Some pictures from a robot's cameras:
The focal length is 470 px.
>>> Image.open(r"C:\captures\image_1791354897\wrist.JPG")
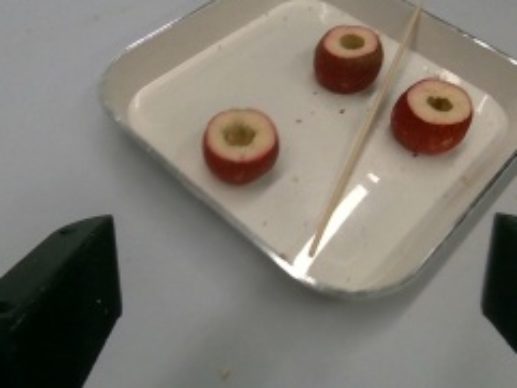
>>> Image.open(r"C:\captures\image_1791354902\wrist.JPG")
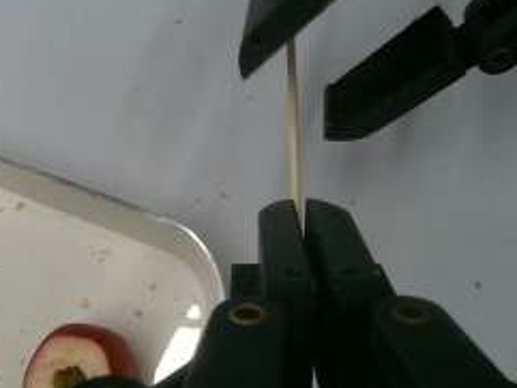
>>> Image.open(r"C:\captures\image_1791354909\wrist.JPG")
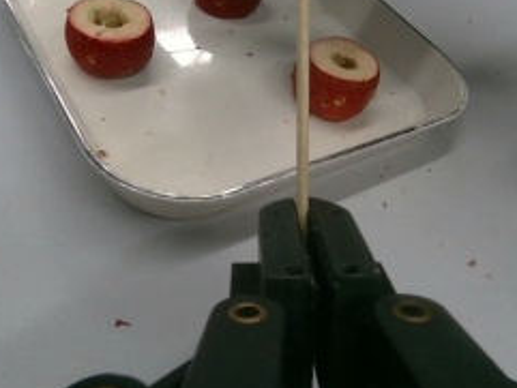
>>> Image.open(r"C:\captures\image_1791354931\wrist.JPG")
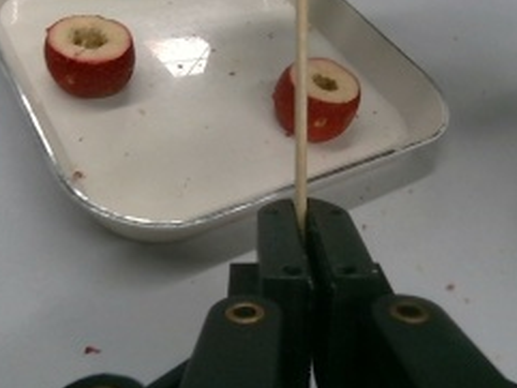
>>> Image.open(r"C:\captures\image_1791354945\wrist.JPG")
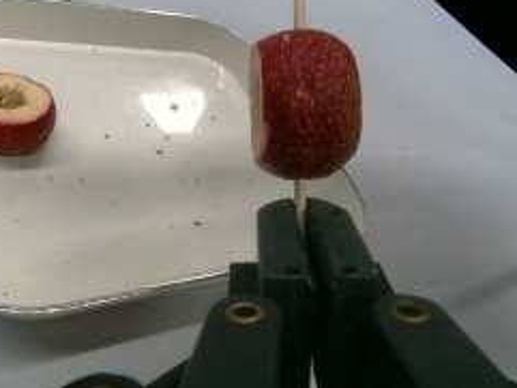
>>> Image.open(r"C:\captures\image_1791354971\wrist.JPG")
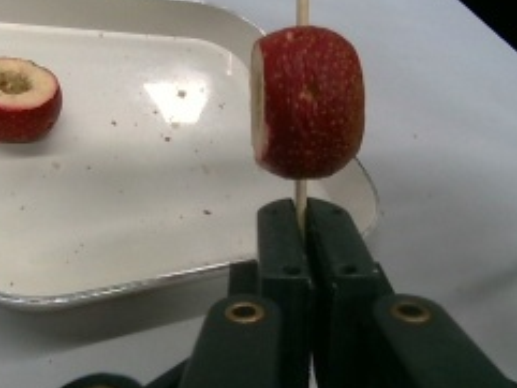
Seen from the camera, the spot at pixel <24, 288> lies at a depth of 12.5 cm.
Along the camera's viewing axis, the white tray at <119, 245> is 14.5 cm out.
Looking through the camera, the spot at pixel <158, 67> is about 21.4 cm away.
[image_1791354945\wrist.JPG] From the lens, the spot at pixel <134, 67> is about 22.1 cm away.
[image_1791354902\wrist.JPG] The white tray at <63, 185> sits 15.1 cm from the camera.
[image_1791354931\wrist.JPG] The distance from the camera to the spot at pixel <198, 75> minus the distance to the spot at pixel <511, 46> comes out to -9.5 cm.
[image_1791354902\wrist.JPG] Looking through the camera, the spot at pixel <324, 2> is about 10.5 cm away.
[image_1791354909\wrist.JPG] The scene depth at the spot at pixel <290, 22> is 21.4 cm.
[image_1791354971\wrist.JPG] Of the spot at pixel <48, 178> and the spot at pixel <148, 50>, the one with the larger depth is the spot at pixel <148, 50>.
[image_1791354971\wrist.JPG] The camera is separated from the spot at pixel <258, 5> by 30.6 cm.
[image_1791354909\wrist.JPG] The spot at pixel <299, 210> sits 9.6 cm from the camera.
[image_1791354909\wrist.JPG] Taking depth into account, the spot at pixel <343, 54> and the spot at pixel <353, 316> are 12.3 cm apart.
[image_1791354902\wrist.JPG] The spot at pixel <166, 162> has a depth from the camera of 17.2 cm.
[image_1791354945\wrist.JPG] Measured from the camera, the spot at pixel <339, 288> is 7.3 cm away.
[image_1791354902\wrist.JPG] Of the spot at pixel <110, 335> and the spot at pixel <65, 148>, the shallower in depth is the spot at pixel <110, 335>.
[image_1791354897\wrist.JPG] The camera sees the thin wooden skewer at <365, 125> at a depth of 20.0 cm.
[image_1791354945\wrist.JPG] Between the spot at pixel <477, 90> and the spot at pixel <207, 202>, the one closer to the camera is the spot at pixel <207, 202>.
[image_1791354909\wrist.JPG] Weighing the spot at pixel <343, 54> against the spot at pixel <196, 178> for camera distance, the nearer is the spot at pixel <196, 178>.
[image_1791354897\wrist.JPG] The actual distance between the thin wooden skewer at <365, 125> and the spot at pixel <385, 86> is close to 2.3 cm.
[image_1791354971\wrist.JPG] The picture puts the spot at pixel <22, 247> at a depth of 13.3 cm.
